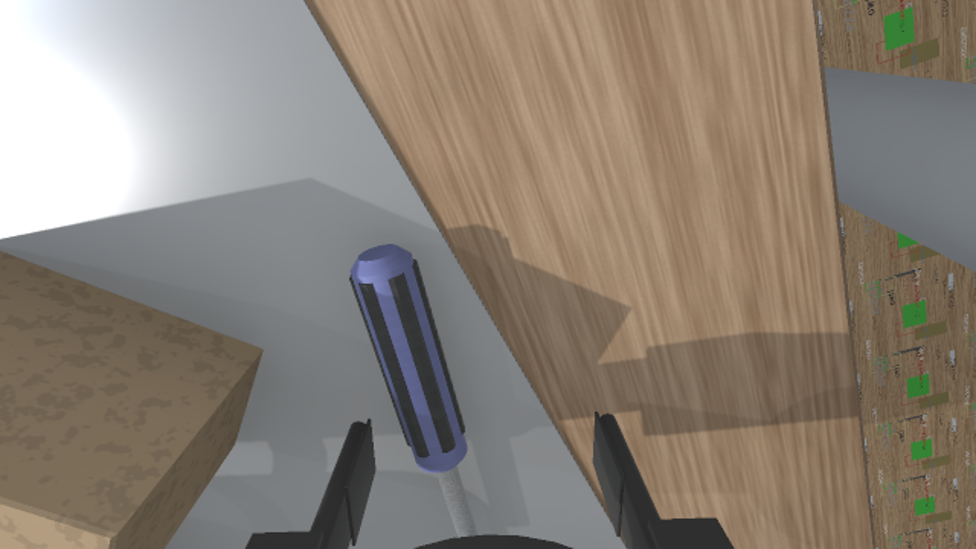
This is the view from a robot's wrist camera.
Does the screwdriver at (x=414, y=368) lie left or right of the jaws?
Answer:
left
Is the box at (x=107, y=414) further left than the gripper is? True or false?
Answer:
true
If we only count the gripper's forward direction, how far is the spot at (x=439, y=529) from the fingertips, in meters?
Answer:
roughly 0.019 m
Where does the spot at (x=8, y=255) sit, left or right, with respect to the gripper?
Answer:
left
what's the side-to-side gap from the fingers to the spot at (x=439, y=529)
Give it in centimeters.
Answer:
left by 1.6 cm
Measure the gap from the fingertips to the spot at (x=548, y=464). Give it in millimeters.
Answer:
roughly 31 mm
